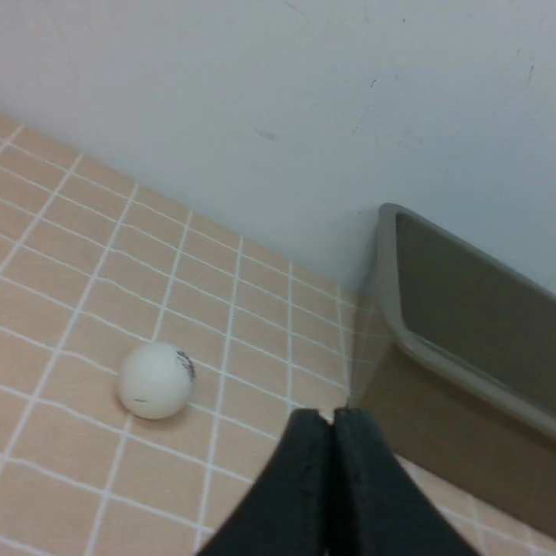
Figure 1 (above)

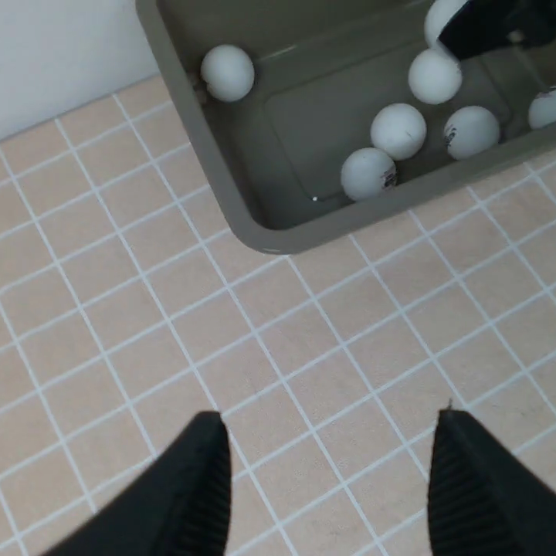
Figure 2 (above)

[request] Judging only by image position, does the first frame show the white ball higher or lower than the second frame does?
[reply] lower
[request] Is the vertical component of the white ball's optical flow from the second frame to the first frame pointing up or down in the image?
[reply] down
